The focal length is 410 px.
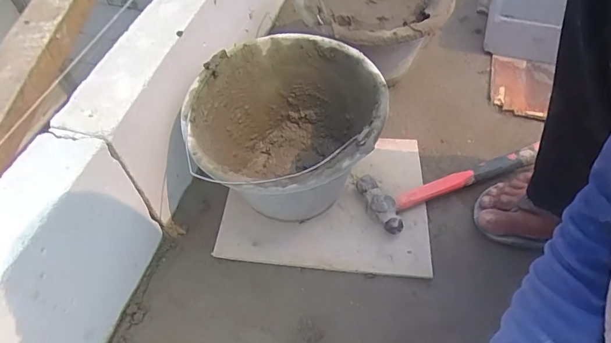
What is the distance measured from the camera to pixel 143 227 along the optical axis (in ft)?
1.676

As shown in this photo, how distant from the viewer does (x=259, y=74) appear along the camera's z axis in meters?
0.587

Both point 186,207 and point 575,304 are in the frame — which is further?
point 186,207

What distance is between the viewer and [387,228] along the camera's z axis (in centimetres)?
55.7

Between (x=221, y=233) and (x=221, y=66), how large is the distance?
0.229 meters

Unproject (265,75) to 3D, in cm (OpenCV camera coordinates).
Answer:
(-5.8, -13.9, 59.3)

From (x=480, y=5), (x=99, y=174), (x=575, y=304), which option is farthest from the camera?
(x=480, y=5)

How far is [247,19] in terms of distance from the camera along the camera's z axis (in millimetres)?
723

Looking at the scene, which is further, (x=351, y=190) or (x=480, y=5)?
(x=480, y=5)

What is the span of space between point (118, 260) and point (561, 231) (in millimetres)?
454

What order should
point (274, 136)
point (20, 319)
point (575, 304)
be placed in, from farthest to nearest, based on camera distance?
1. point (274, 136)
2. point (20, 319)
3. point (575, 304)

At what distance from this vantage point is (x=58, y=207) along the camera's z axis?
0.374m

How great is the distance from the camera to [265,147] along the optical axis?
65.2 cm

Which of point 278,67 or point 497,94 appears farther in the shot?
point 497,94

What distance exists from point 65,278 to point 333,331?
1.001 ft

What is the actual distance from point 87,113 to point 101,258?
0.162 metres

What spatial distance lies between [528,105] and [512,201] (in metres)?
0.224

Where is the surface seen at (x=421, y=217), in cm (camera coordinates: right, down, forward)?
(16.7, 6.6, 59.0)

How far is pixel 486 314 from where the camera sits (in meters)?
0.498

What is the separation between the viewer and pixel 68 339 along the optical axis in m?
0.426

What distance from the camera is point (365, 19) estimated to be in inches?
26.47

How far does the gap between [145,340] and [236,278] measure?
0.428 feet

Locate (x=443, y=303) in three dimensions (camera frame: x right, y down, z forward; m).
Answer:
(0.173, 0.166, 0.514)
